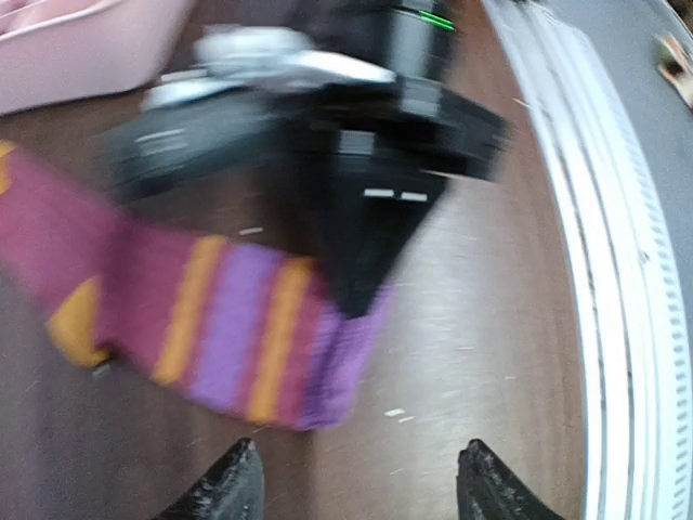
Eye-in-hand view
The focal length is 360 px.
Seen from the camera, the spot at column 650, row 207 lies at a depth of 24.2cm.
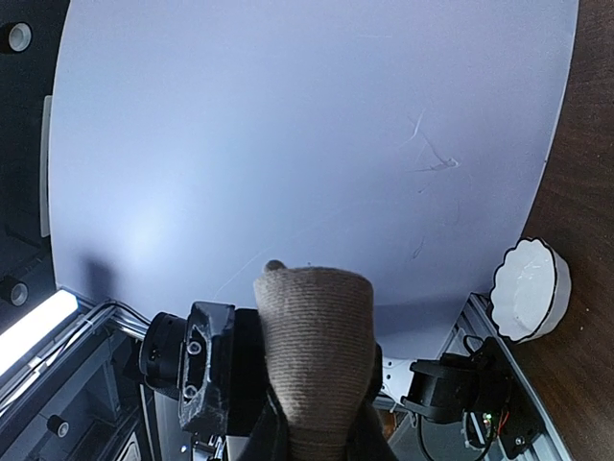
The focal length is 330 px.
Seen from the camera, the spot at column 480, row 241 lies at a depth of 52.7cm.
